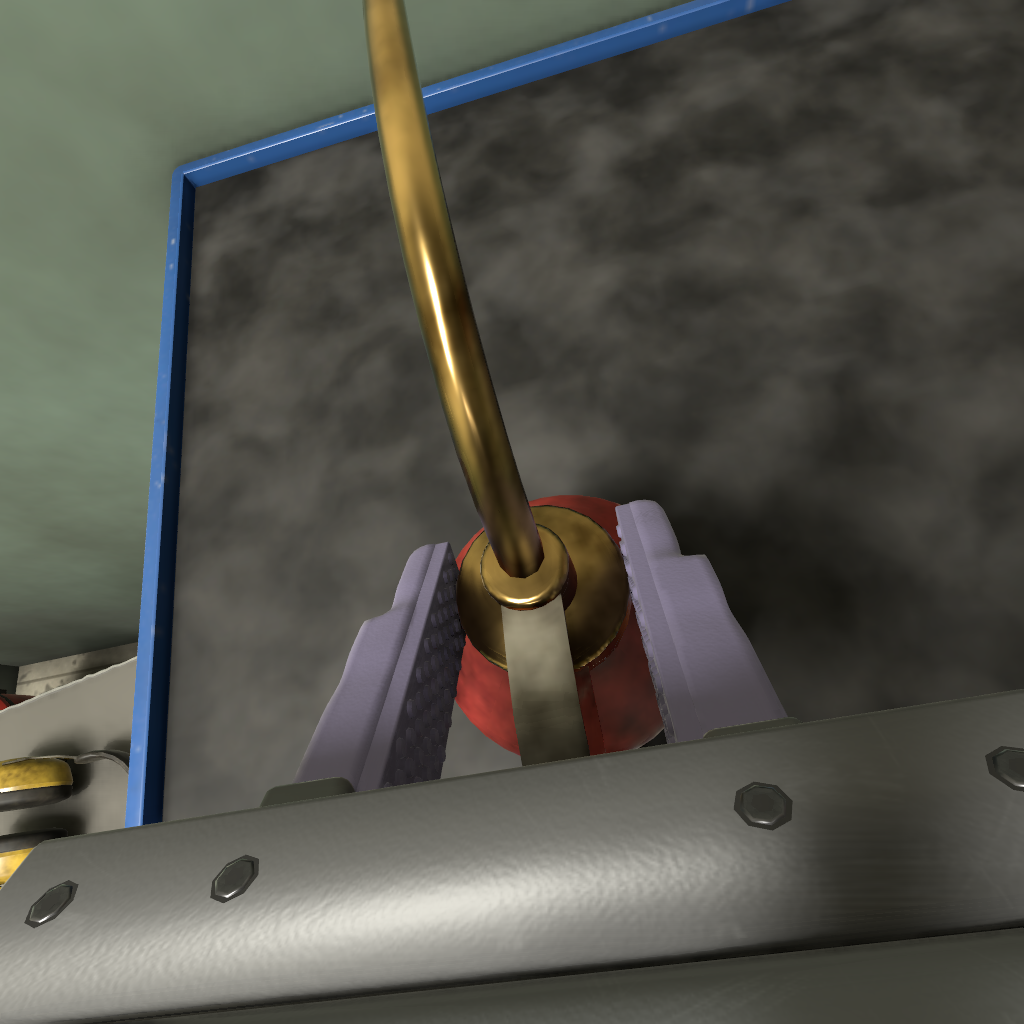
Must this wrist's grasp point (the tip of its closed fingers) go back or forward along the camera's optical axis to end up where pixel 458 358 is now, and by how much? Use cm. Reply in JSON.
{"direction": "back", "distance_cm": 5.6}

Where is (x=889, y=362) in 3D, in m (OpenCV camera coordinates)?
(0.157, -0.062, 0.258)

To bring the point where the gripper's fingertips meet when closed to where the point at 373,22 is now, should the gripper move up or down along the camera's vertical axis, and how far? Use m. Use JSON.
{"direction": "up", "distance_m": 0.090}

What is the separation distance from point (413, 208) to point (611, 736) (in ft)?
0.420

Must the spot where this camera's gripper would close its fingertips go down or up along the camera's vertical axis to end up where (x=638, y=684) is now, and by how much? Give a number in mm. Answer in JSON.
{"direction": "down", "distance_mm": 32}

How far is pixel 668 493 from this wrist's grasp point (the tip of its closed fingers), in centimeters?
12.2

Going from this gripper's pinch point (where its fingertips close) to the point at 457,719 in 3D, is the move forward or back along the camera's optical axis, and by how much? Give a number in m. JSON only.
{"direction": "forward", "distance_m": 0.092}

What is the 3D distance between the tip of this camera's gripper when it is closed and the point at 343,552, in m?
0.152

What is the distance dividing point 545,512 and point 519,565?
0.030 metres

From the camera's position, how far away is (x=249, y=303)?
1.128 feet

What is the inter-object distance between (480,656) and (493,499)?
65mm

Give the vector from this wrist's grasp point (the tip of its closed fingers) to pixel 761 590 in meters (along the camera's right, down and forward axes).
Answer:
(0.089, 0.019, 0.085)

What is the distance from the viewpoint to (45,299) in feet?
1.528

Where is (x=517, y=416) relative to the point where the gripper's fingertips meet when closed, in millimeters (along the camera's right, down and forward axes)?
(-4, -55, 133)

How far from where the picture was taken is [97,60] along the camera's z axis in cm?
32.6

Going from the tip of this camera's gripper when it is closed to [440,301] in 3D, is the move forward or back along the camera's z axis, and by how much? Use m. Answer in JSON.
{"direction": "back", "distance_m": 0.058}

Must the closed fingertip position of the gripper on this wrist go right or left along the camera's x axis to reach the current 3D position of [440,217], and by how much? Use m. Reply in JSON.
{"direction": "left", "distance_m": 0.018}

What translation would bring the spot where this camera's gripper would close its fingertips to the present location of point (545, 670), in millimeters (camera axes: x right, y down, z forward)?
(-1, 18, -39)

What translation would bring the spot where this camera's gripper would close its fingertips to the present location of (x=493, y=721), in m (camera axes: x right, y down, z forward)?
(-0.012, 0.044, 0.013)

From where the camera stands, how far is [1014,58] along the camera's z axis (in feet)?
0.971
